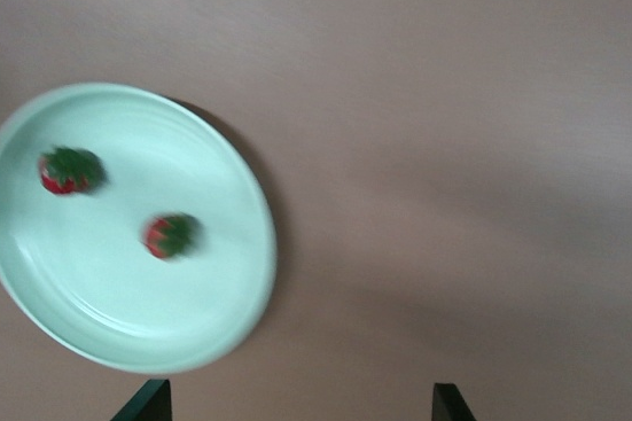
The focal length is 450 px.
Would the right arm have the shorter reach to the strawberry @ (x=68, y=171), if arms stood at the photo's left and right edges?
no
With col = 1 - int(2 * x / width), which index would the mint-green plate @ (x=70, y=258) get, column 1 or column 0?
column 1
